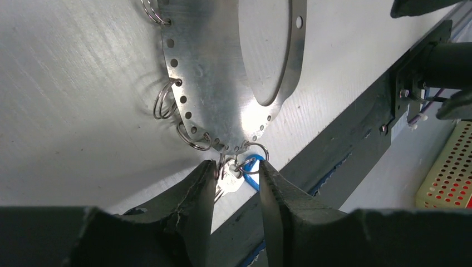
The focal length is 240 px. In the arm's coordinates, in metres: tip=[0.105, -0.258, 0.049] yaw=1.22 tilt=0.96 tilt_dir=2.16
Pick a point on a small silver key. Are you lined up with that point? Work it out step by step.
Small silver key: pixel (230, 182)
Where the gripper would land if lowered vertically: (221, 159)
Gap right in the image ≈ 0.010 m
Gap up in the image ≈ -0.020 m
Image right, in the arm's axes = (cos(yaw), sin(yaw)) = (cos(1.22), sin(1.22)) = (0.344, 0.939)
Image up, in the arm's axes = (-sin(yaw), cos(yaw)) = (-0.939, 0.344)
Move = gap right · image right + gap up · image up = 0.010 · (0.344, 0.939) + (-0.020) · (-0.939, 0.344) = (0.022, 0.003) m
New position = tip + move = (0.105, -0.258) + (0.022, 0.003) = (0.127, -0.255) m
Distance to move = √(0.022² + 0.003²) = 0.022 m
Lined up (within 0.02 m)? 0.022 ≥ 0.02, so no
